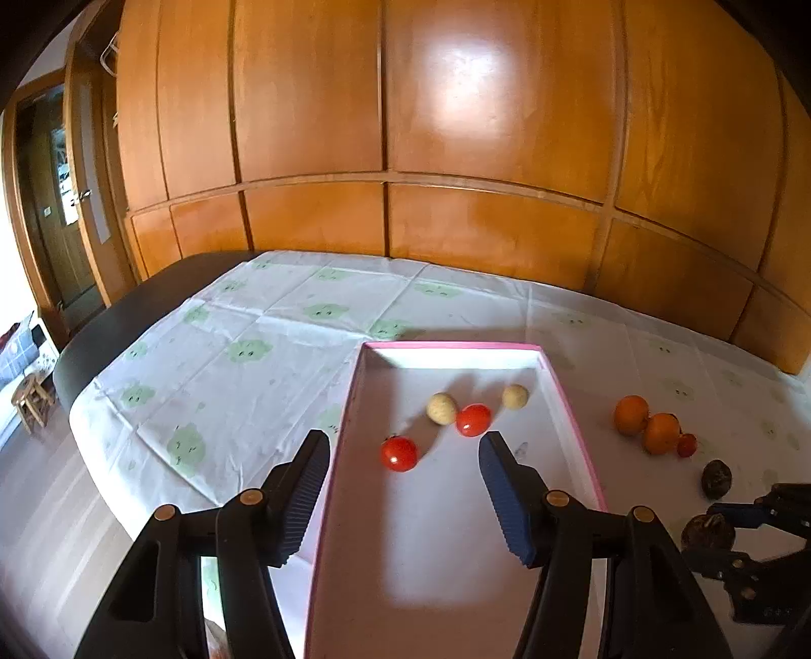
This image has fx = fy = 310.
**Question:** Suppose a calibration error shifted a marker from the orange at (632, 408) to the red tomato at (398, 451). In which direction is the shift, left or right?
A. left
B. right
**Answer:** A

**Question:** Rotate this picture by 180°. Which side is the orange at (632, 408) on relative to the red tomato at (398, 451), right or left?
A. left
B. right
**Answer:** A

